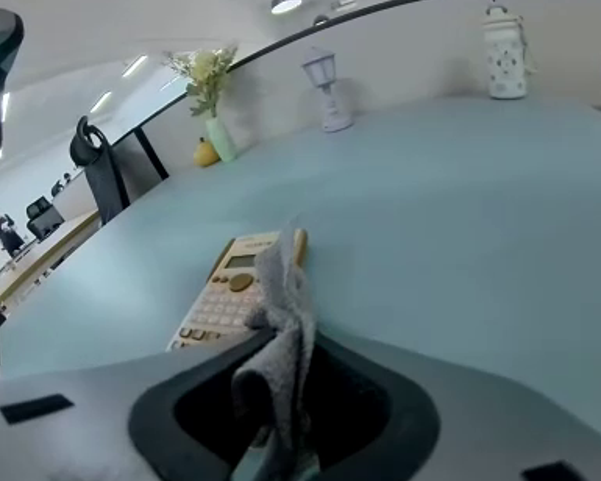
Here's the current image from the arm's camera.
[INFO] the calculator seen at (241, 286) camera range: 16.4 cm
[INFO] nearer the camera, pixel (230, 36) or pixel (336, 113): pixel (336, 113)
[INFO] closest to lens, pixel (369, 128) or pixel (184, 338): pixel (184, 338)
[INFO] the calculator seen at (241, 286) to pixel (184, 338) dist: 5.3 cm
